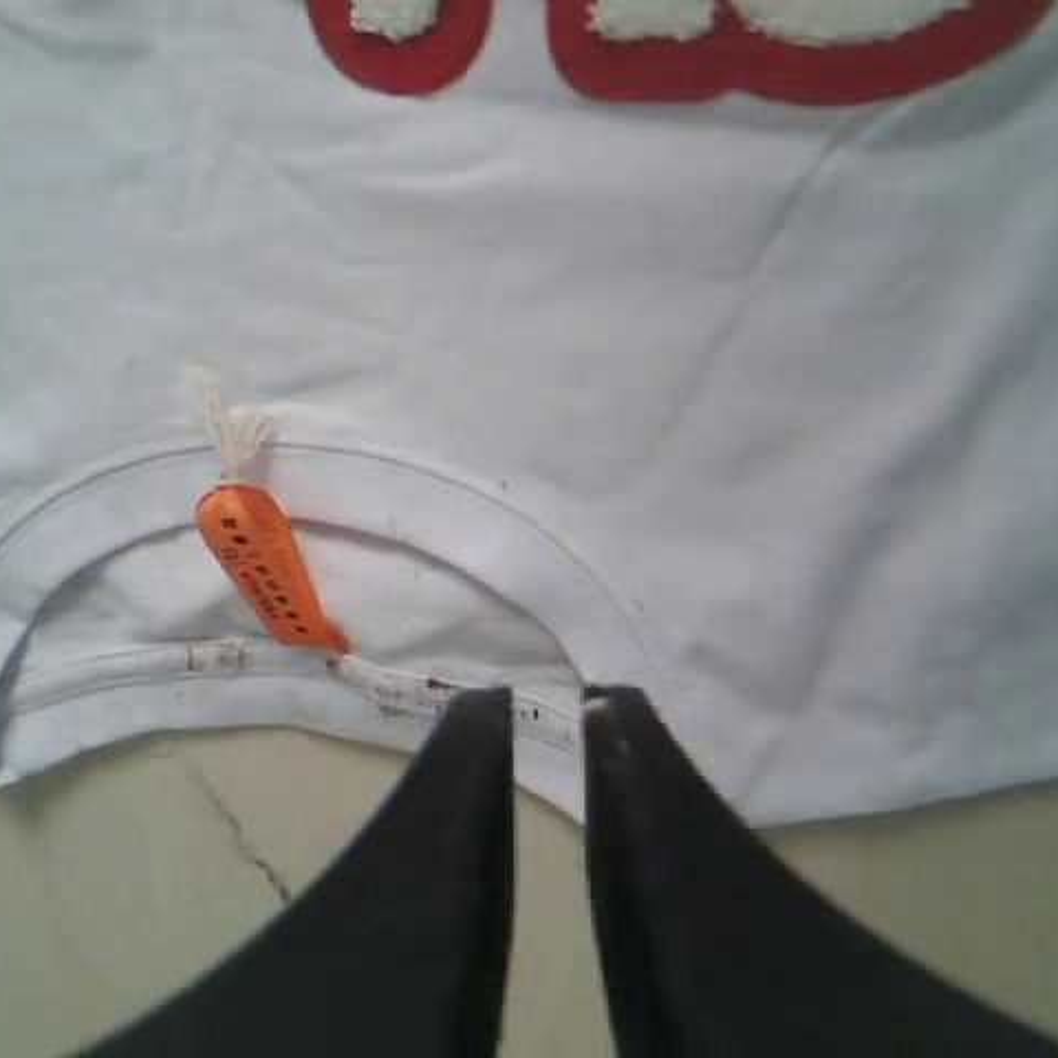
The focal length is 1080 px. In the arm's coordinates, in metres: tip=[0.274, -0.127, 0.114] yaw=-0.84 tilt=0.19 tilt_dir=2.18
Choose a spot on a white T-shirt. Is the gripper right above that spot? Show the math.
White T-shirt: pixel (715, 397)
Spot straight below the gripper: (651, 440)
Gap right in the image ≈ 0.012 m
Gap up in the image ≈ 0.011 m
Image right, in the arm's axes = (cos(yaw), sin(yaw)) = (cos(-0.84), sin(-0.84)) = (0.667, -0.745)
Image up, in the arm's axes = (-sin(yaw), cos(yaw)) = (0.745, 0.667)
Move = gap right × image right + gap up × image up = 0.012 × (0.667, -0.745) + 0.011 × (0.745, 0.667) = (0.016, -0.002) m
Goal = tip + move = (0.274, -0.127) + (0.016, -0.002) = (0.290, -0.129) m
Length of the move = √(0.016² + (-0.002)²) = 0.016 m
Lined up (within 0.02 m)? 0.016 < 0.02, so yes
